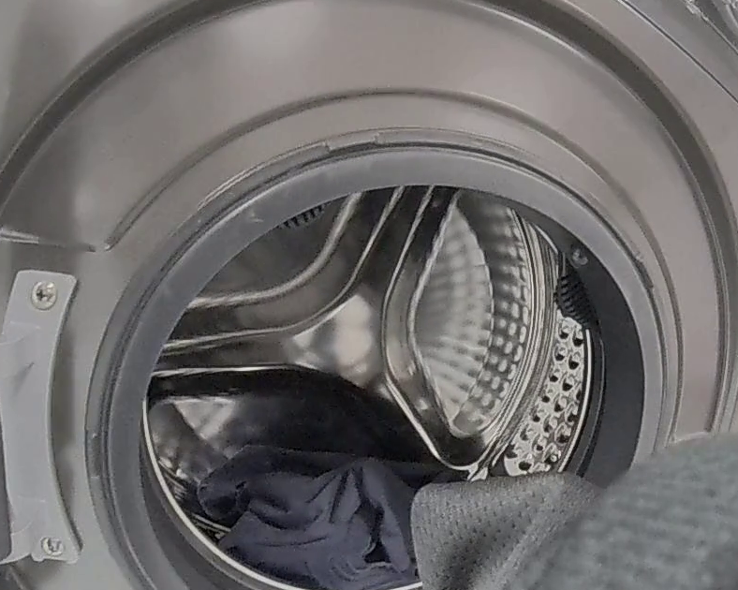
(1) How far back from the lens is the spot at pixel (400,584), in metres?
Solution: 0.333 m
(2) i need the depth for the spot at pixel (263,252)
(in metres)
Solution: 0.488 m
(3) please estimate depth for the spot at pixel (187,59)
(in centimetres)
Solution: 18.6 cm
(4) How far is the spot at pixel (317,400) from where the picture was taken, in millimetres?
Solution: 512 mm
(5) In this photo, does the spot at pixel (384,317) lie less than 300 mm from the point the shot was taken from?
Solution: No
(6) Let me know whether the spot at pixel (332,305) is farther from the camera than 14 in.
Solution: Yes
